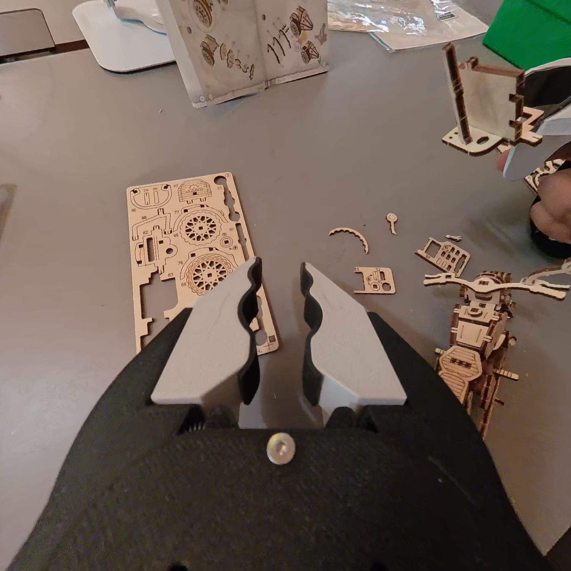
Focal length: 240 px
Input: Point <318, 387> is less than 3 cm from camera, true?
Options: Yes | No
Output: No
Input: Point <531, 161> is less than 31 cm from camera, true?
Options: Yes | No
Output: Yes
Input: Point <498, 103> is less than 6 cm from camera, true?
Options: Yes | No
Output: No
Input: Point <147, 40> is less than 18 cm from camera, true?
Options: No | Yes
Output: No
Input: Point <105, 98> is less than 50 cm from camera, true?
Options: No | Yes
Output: Yes
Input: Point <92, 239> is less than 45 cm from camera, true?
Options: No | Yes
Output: Yes
